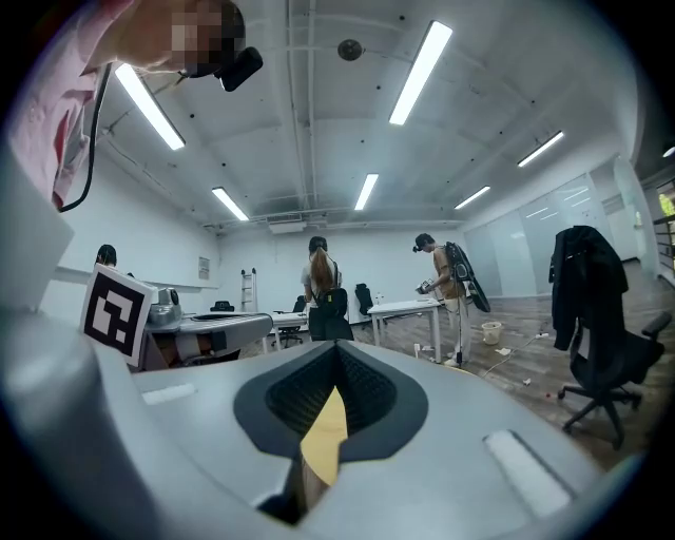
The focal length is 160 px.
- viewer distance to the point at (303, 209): 396 centimetres
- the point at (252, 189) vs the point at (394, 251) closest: the point at (252, 189)
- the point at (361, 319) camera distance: 408 centimetres
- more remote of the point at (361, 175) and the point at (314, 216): the point at (314, 216)
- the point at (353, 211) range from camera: 437 centimetres
